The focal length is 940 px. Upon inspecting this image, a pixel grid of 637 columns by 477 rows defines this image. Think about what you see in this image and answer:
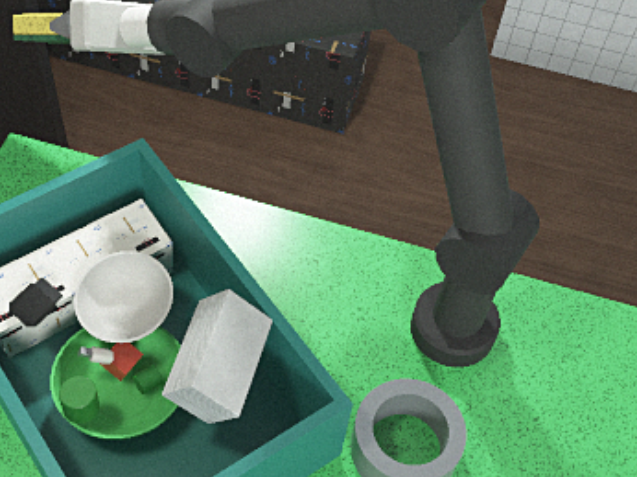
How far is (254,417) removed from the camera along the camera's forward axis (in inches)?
38.20

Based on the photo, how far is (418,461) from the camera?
3.147 feet

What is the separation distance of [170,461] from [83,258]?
0.230 meters

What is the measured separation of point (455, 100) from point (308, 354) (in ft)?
0.907

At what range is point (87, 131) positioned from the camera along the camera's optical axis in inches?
86.97

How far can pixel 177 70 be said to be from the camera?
2.248 metres

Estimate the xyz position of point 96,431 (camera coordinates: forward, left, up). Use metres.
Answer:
(0.926, 0.220, -0.192)

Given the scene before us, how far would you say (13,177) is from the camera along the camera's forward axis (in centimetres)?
113.0

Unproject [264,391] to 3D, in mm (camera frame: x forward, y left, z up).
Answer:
(988, 57, -161)

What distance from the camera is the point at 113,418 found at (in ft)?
3.125

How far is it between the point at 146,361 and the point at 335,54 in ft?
3.996

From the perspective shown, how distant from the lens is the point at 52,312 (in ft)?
3.169

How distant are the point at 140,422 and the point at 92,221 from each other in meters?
0.242

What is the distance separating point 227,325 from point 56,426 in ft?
0.754

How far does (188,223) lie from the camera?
3.237 feet

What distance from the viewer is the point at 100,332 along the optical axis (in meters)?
0.944

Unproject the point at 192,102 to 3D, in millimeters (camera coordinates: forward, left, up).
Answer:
(2287, 305, 329)
